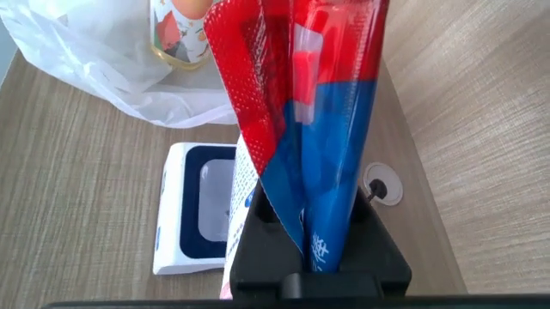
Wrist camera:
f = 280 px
**Question:** Is distance camera to pixel x=471, y=29 smaller than 30 inches?
A) No
B) Yes
**Answer:** B) Yes

**Question:** 10 inches: is pixel x=161, y=290 farther than that from the camera?
A) No
B) Yes
**Answer:** A) No

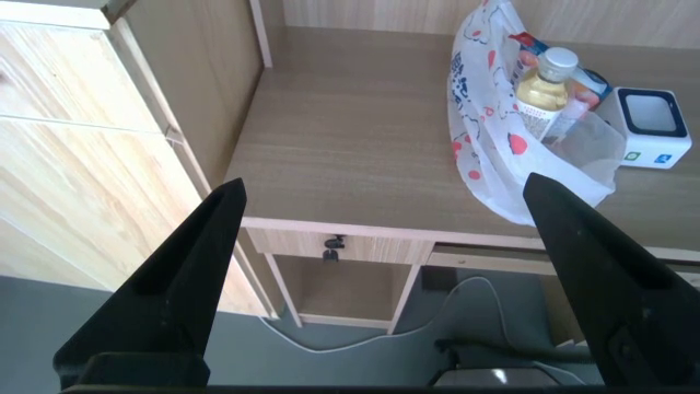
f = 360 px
**Question:** Is distance camera to pixel x=300, y=375 smaller than 50 inches?
A) Yes
B) No
**Answer:** A) Yes

**Question:** 41 inches: is pixel x=356, y=154 farther than that from the camera?
A) Yes
B) No
**Answer:** B) No

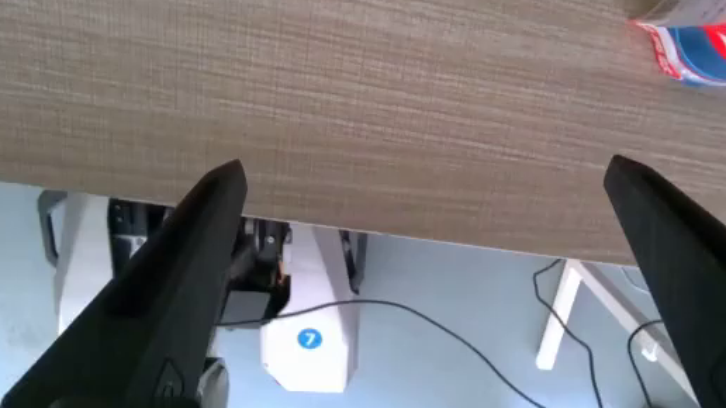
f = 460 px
**Question:** Is distance camera to pixel x=327, y=68 smaller than 13 inches?
A) Yes
B) No
**Answer:** A) Yes

**Question:** 24 inches: is pixel x=600, y=148 farther than that from the camera?
A) No
B) Yes
**Answer:** A) No

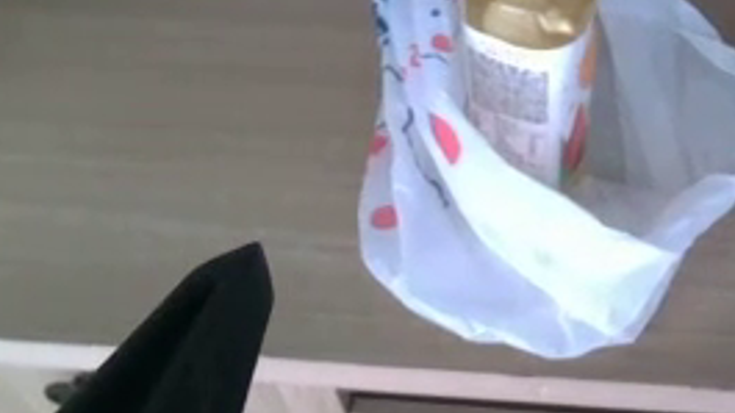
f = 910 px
**Question:** Is distance camera to pixel x=483, y=184 smaller than 9 inches?
A) No
B) Yes
**Answer:** A) No

**Question:** 33 inches: is pixel x=328, y=367 farther than that from the camera?
A) No
B) Yes
**Answer:** A) No

